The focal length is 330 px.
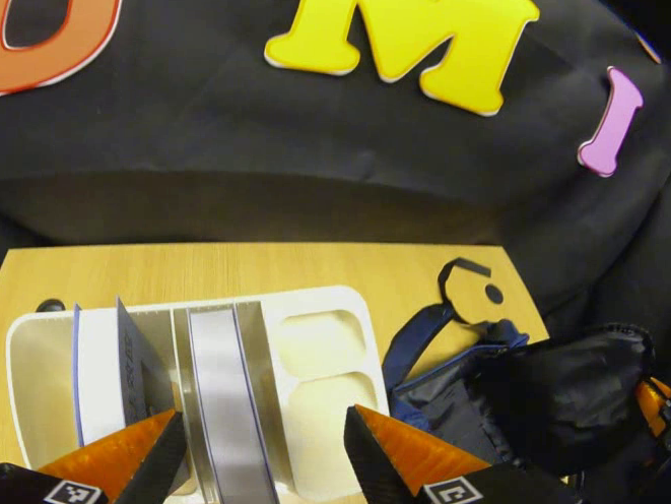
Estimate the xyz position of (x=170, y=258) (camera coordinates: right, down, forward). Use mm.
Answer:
(-264, 9, 468)

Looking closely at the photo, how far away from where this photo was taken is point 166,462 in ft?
0.313

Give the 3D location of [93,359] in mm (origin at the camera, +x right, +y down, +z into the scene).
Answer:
(-139, 71, 139)

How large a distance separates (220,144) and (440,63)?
0.993ft

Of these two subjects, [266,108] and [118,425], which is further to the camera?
[266,108]

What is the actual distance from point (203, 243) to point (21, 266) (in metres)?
0.343

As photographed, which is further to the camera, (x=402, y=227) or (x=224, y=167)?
(x=402, y=227)

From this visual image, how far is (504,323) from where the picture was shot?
0.481 metres

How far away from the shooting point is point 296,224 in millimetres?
511

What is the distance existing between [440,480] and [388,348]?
387mm

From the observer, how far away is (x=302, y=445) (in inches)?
7.91

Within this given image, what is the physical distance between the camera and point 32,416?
167mm

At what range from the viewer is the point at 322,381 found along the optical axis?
9.38 inches

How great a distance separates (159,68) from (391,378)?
517 mm

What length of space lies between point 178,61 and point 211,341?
0.325 metres

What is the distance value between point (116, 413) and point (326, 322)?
0.599 feet

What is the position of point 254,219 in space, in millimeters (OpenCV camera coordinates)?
(-124, -57, 484)

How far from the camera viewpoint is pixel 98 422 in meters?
0.116

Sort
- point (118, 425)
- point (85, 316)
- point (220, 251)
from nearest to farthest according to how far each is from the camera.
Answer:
point (118, 425) → point (85, 316) → point (220, 251)

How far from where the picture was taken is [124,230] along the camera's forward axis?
0.428m

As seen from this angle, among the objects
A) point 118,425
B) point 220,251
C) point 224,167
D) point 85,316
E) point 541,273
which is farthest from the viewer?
point 541,273

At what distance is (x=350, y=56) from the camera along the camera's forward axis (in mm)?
302

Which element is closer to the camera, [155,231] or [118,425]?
[118,425]
